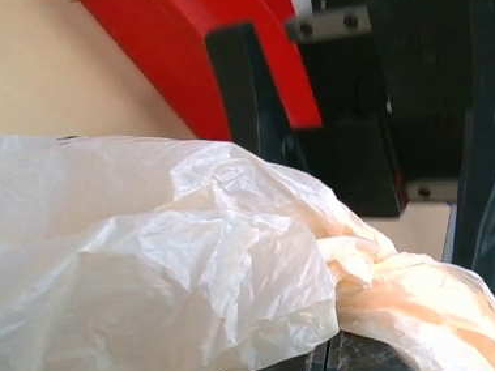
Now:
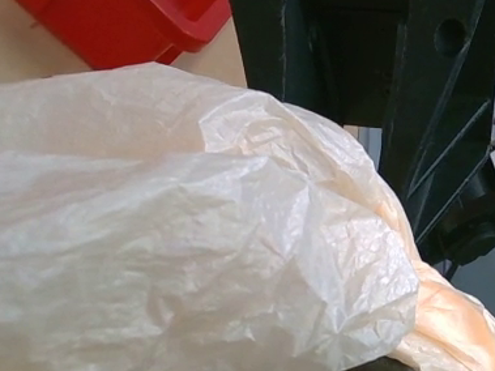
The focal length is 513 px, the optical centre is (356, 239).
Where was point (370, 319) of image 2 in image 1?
moved
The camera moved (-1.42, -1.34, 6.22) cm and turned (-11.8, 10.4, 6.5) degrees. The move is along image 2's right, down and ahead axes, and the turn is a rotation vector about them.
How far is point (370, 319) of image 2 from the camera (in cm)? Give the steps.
In image 1: it moved, so can't triangulate
Depth ≈ 8.0 cm
